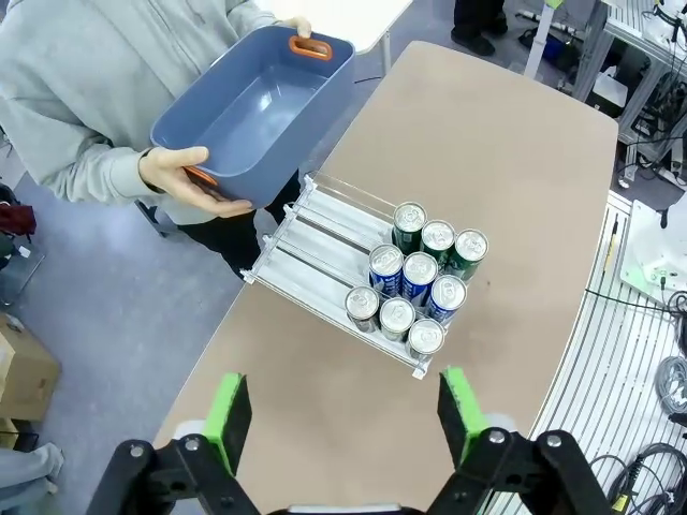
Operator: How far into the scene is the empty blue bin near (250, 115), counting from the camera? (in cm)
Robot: I'd say 57.9 cm.
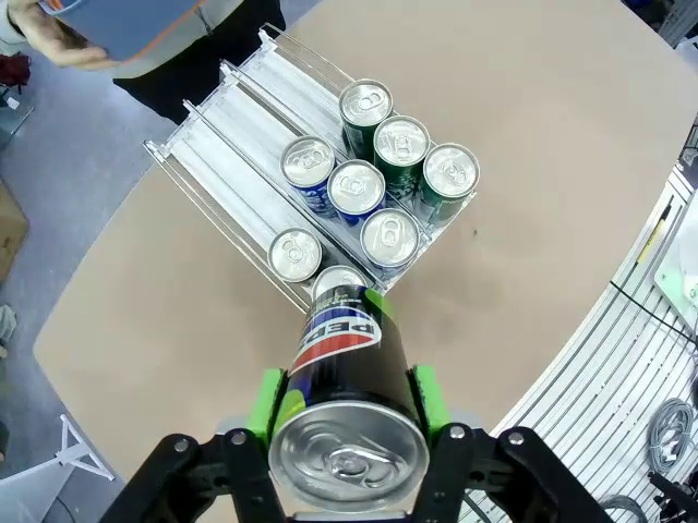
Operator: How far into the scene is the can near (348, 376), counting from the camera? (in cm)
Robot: I'd say 11.6 cm.
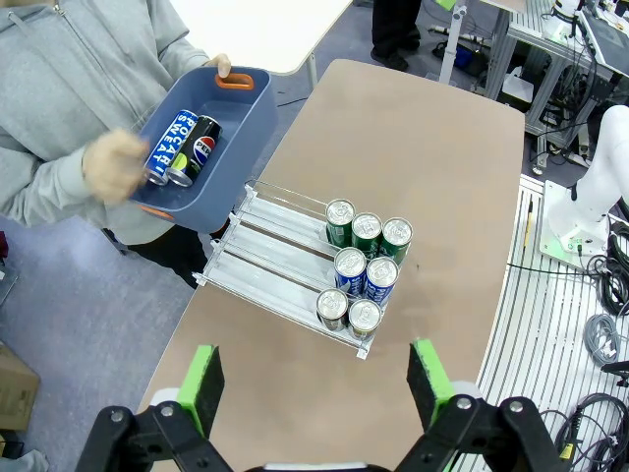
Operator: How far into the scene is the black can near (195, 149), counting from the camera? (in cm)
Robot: I'd say 55.3 cm.
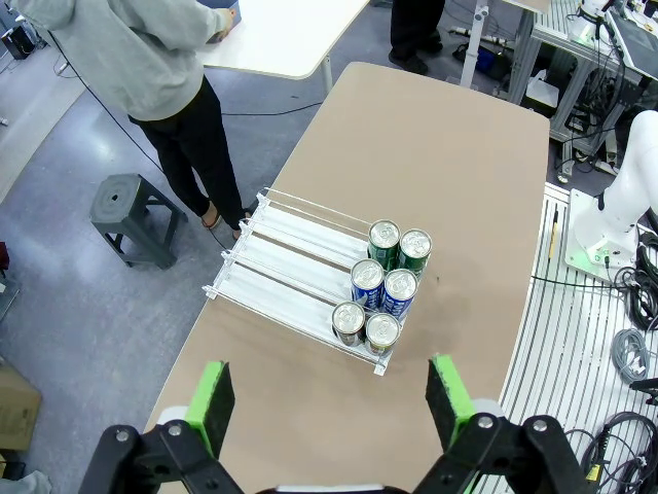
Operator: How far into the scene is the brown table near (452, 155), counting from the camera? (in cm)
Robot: I'd say 82.4 cm.
